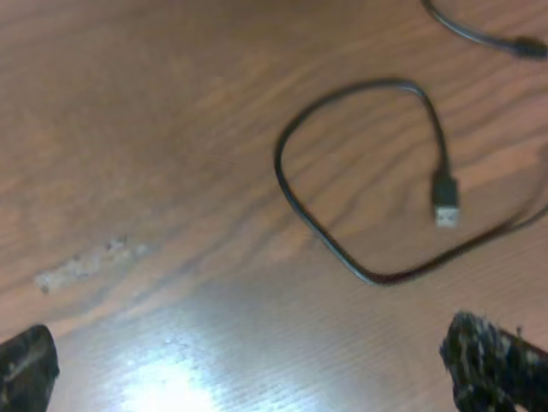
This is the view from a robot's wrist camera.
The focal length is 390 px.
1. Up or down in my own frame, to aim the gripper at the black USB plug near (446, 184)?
down
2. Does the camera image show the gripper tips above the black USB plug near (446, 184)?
no
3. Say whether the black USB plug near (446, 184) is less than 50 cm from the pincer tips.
yes
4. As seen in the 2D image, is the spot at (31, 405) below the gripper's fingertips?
yes
